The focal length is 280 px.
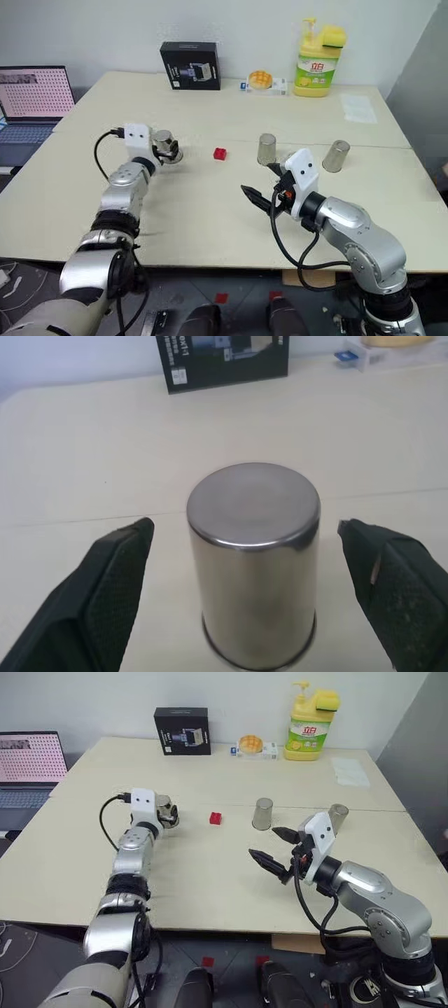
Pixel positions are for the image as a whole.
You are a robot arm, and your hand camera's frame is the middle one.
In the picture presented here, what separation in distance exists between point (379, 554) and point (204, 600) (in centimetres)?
6.4

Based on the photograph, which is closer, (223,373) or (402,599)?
(402,599)

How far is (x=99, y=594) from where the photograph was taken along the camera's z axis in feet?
0.20

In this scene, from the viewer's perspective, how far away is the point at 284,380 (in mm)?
420

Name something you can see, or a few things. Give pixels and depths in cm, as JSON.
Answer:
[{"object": "cup", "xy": [254, 560], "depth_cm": 8.2}]

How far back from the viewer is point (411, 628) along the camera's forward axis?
0.206ft

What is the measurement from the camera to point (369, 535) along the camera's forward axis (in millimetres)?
79

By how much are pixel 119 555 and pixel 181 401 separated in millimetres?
368

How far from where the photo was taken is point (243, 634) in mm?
103

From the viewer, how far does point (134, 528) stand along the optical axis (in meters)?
0.09

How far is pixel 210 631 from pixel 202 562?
3.5cm

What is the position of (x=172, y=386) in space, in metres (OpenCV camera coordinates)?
(-0.078, -0.182, 0.419)

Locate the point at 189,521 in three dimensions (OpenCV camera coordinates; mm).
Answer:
(-11, 5, 91)

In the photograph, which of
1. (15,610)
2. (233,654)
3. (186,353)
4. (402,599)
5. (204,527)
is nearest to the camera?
(402,599)

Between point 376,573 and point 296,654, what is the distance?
0.06 meters

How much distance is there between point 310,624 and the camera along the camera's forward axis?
108mm

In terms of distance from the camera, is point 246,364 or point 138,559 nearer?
point 138,559

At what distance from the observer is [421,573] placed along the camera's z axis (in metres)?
0.06
